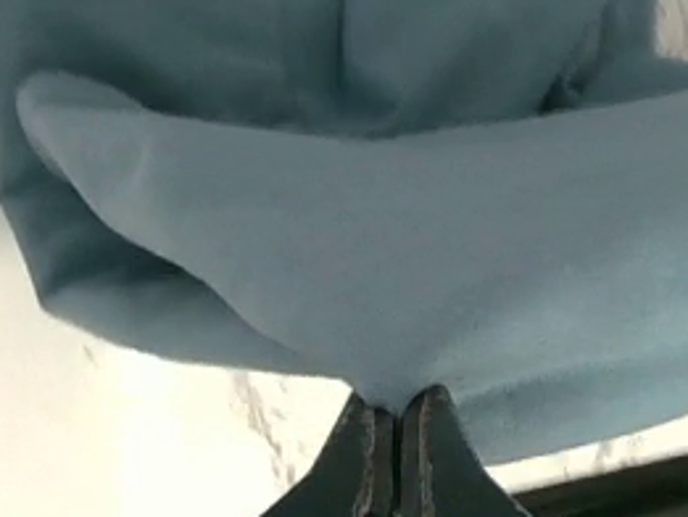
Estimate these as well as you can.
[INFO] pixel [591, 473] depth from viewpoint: 44.6 cm
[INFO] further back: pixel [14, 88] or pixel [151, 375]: Pixel [151, 375]
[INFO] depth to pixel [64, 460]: 33.5 cm
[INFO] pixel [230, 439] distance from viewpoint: 36.0 cm
